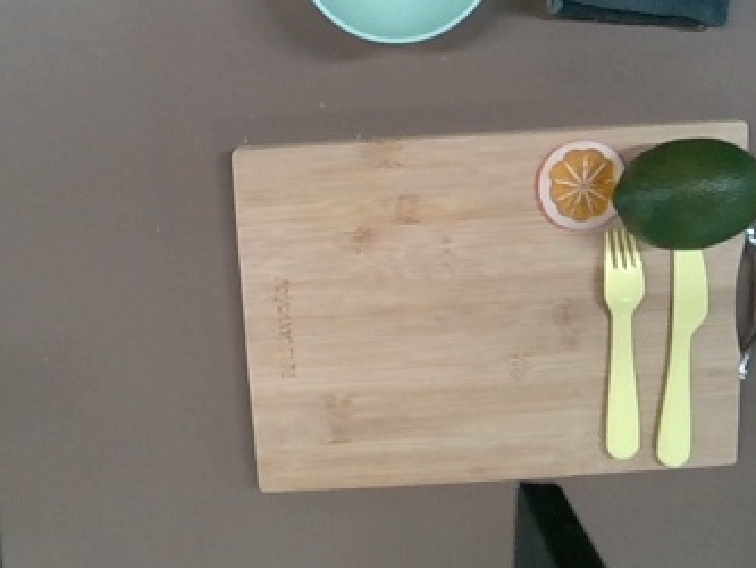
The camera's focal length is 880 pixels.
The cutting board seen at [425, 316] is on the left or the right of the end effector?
Right.
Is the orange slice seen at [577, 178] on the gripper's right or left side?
Right.
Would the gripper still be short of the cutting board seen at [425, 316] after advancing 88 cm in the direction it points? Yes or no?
No.
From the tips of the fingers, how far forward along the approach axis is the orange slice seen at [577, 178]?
~0.397 m.
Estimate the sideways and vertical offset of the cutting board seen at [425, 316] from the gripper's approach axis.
0.082 m to the right, 0.076 m down.
